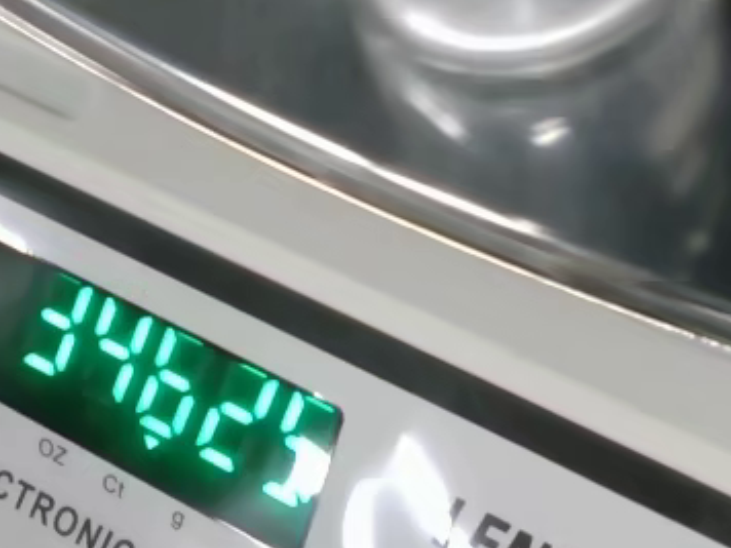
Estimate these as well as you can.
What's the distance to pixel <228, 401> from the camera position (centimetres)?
It's roughly 18.4 cm from the lens.
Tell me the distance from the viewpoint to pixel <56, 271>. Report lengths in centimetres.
Its depth is about 19.5 cm.
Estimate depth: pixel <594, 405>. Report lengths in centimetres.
Approximately 15.8 cm.
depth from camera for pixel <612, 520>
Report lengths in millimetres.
158 mm, roughly.
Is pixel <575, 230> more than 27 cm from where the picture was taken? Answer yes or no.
No
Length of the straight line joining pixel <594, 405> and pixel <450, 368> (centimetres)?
It comes to 2.0 cm.
